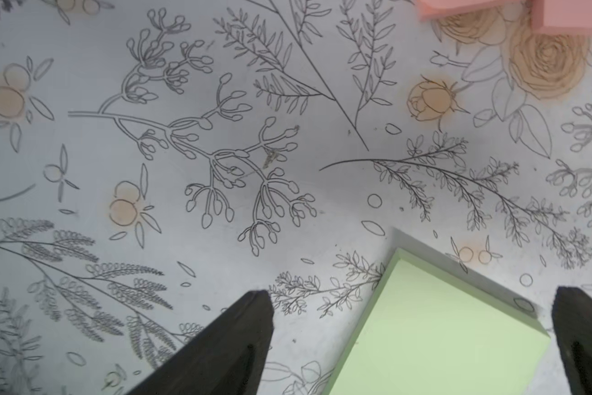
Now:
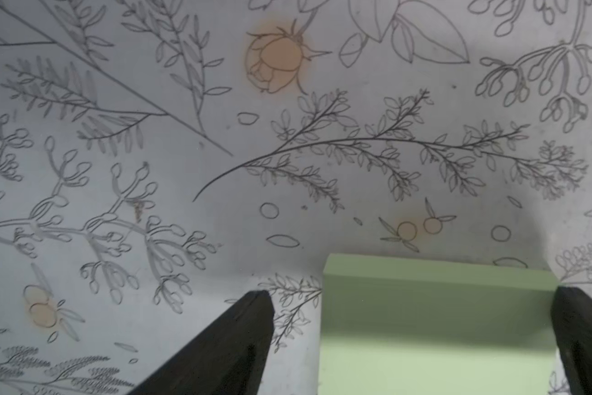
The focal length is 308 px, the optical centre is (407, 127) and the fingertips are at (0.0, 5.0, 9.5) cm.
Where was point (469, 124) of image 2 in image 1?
[535, 197]
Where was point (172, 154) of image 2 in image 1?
[323, 129]
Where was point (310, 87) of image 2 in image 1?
[446, 128]
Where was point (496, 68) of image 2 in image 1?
[563, 169]
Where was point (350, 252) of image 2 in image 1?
[418, 255]
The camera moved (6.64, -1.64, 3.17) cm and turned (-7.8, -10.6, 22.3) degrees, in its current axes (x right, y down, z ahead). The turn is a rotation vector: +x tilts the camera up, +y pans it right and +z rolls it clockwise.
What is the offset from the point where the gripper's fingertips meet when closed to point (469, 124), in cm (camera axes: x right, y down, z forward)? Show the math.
Same point in image 1: (535, 197)
Lens distortion: small
With the camera's turn undone = (535, 197) rotated by (7.8, 10.6, -22.3) degrees = (616, 90)
Shift in x = 616 - 469 = 147 px
Pixels from centre = 616 - 407 = 209 px
Depth = (focal length × move right - pixels from centre × move ahead) / shift = (308 × 6.64 - 209 × 3.17) / 147 = (2045.12 - 662.53) / 147 = 1382.59 / 147 = 9.4 cm
Right of the camera = (x - centre x) × depth / focal length = (469 - 407) × 9.4 / 308 = 1.9 cm
Down from the camera = (y - centre y) × depth / focal length = (124 - 127) × 9.4 / 308 = -0.1 cm
From the fingertips = (right, down, depth) - fingertips = (1.9, -0.1, 9.4) - (0.0, 5.0, 9.5) = (1.9, -5.1, -0.1) cm
If I closed now, would that point be between the fingertips? no
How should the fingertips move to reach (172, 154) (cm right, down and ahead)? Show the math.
Same point in image 1: (323, 129)
Lens distortion: small
With the camera's turn undone = (323, 129) rotated by (7.8, 10.6, -22.3) degrees = (379, 109)
Shift in x = 379 - 172 = 207 px
Pixels from centre = 379 - 407 = -28 px
Depth = (focal length × move right - pixels from centre × move ahead) / shift = (308 × 6.64 - (-28) × 3.17) / 207 = (2045.12 - (-88.76)) / 207 = 2133.88 / 207 = 10.3 cm
Right of the camera = (x - centre x) × depth / focal length = (172 - 407) × 10.3 / 308 = -7.9 cm
Down from the camera = (y - centre y) × depth / focal length = (154 - 127) × 10.3 / 308 = 0.9 cm
From the fingertips = (right, down, depth) - fingertips = (-7.9, 0.9, 10.3) - (0.0, 5.0, 9.5) = (-7.9, -4.1, 0.8) cm
If I closed now, would that point be between the fingertips? no
